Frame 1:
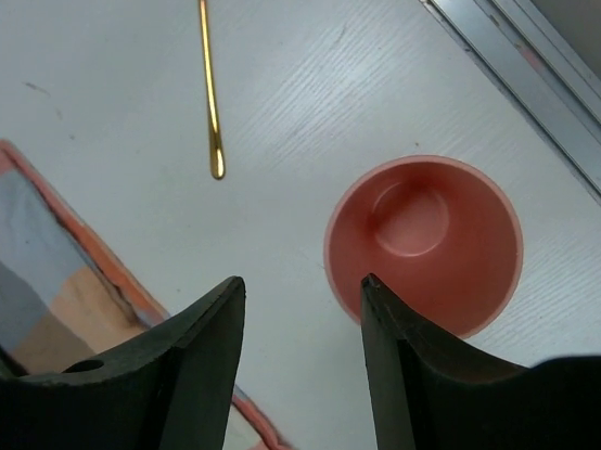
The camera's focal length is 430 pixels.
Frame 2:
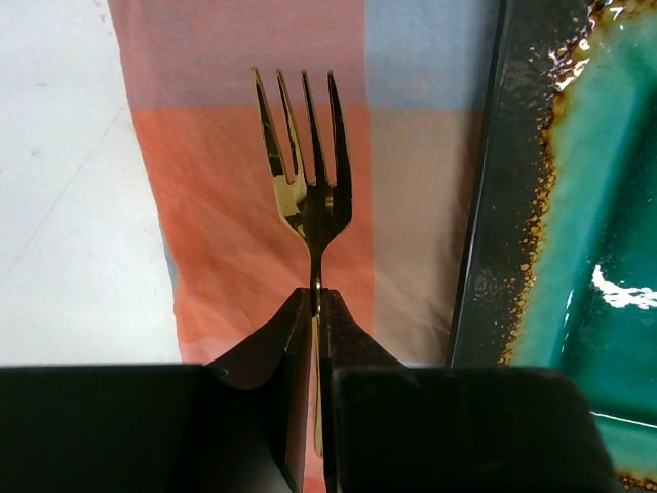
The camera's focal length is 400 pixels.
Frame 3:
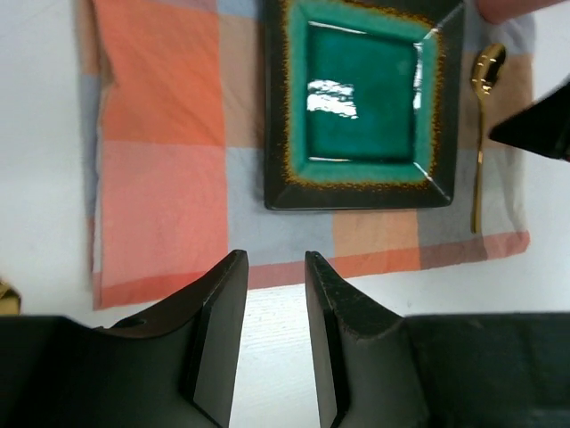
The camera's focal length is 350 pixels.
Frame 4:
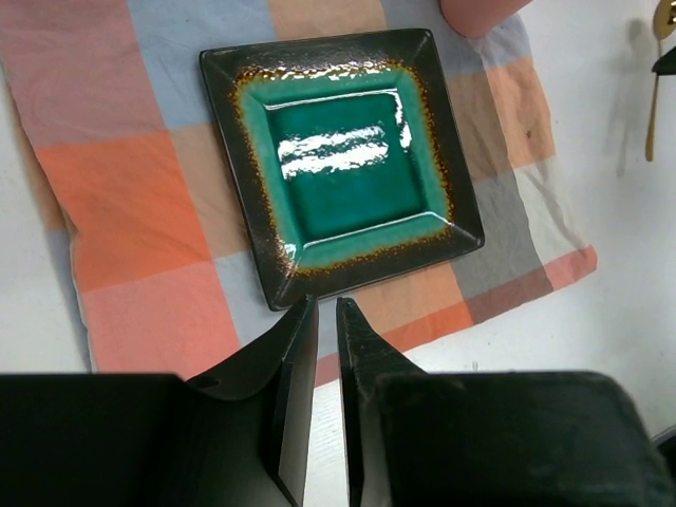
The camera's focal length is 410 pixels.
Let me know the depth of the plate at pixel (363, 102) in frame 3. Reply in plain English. Its depth is about 12.9 inches.
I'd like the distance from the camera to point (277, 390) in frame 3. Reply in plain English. Approximately 13.2 inches.
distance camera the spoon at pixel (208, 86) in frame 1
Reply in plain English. The depth is 12.9 inches.
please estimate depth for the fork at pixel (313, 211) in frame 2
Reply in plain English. That's 5.0 inches.
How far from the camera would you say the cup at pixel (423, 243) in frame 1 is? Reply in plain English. Roughly 12.4 inches.
